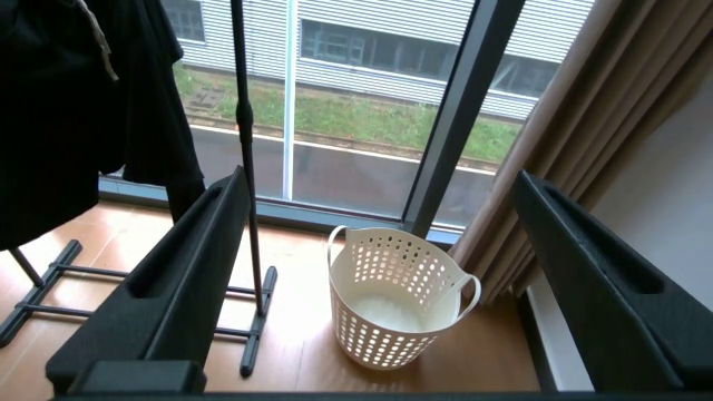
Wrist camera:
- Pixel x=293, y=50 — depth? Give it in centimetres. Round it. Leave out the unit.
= 130
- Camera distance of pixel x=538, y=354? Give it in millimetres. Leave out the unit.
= 1279
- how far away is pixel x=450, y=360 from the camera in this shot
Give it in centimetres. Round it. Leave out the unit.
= 125
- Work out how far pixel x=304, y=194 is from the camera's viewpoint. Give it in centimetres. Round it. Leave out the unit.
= 173
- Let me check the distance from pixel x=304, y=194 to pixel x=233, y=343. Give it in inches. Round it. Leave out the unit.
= 30
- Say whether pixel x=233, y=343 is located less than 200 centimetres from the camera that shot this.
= Yes
